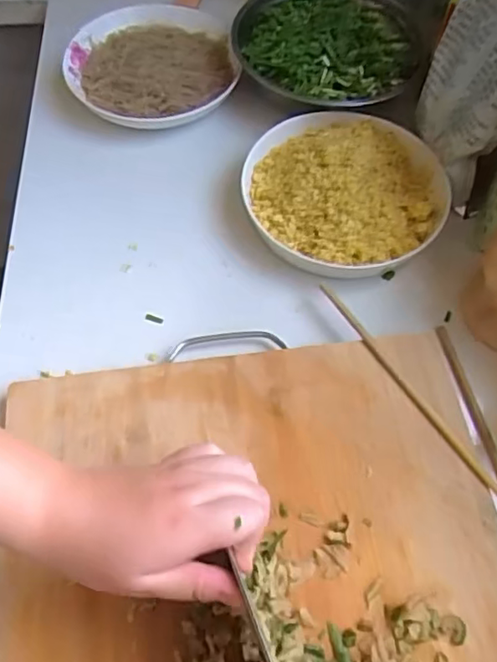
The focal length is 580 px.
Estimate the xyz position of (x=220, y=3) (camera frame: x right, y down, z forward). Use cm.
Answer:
(-3.5, -40.4, 71.3)

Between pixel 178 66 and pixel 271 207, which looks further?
pixel 178 66

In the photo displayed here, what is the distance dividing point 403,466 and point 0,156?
0.856 meters

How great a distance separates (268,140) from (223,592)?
0.442 metres

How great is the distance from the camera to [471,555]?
42.1cm

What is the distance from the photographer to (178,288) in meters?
0.567

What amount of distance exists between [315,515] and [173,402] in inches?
5.65

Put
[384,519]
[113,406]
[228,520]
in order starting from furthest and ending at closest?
1. [113,406]
2. [384,519]
3. [228,520]

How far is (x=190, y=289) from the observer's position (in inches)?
22.27

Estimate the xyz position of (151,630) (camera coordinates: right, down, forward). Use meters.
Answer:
(-0.065, 0.201, 0.392)

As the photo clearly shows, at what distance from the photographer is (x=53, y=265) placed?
0.574m

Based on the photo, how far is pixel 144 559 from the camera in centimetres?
30.8

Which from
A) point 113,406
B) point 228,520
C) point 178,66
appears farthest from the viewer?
point 178,66

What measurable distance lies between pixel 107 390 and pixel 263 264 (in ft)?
0.634

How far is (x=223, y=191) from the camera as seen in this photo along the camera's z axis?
58.1cm

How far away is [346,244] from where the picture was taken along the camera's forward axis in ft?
1.754

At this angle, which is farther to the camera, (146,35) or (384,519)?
(146,35)

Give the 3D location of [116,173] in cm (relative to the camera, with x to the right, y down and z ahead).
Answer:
(-14.1, -16.9, 62.1)

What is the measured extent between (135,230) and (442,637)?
0.436 m

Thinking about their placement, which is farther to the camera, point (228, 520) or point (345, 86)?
point (345, 86)

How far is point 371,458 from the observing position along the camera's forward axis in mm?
458

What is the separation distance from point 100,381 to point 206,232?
188 mm

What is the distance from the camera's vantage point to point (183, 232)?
0.581m
